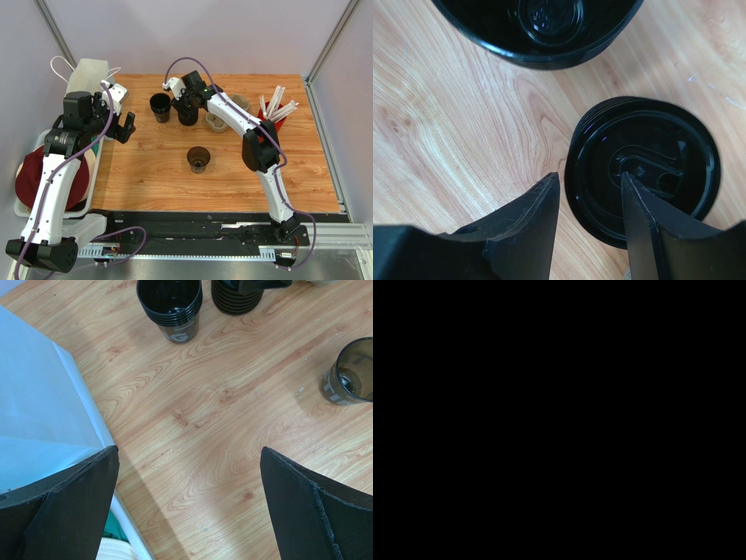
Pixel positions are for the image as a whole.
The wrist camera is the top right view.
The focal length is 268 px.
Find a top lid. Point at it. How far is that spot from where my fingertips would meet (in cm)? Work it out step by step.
Where the fingertips would meet: pixel (589, 179), depth ~ 14.9 cm
Top lid: pixel (653, 165), depth ~ 16.6 cm
Forward = object depth - fingertip depth = 16.6 - 14.9 = 1.7 cm
Right of the fingertips ~ 3.9 cm
Down from the fingertips ~ -0.7 cm
Distance = sqrt(forward**2 + right**2 + down**2) = sqrt(1.7**2 + 3.9**2 + (-0.7)**2) = 4.3 cm
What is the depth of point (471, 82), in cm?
21.6
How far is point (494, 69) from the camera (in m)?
0.22
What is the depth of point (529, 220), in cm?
8.2
